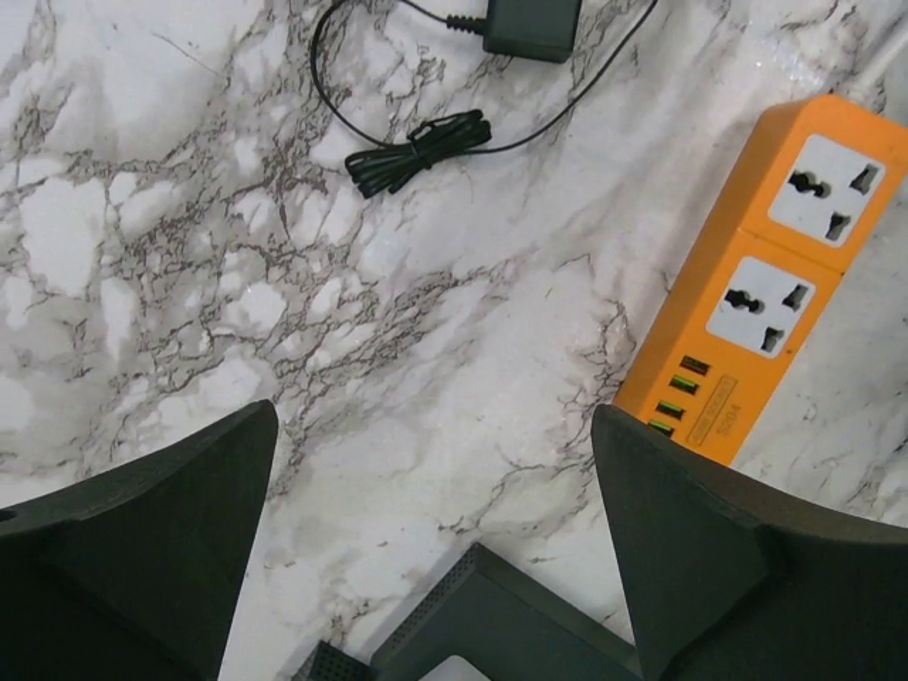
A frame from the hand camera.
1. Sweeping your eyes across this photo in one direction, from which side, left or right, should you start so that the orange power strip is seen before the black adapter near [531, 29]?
right
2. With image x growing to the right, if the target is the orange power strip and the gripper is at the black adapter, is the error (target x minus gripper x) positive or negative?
positive
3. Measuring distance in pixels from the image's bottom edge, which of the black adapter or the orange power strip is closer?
the orange power strip
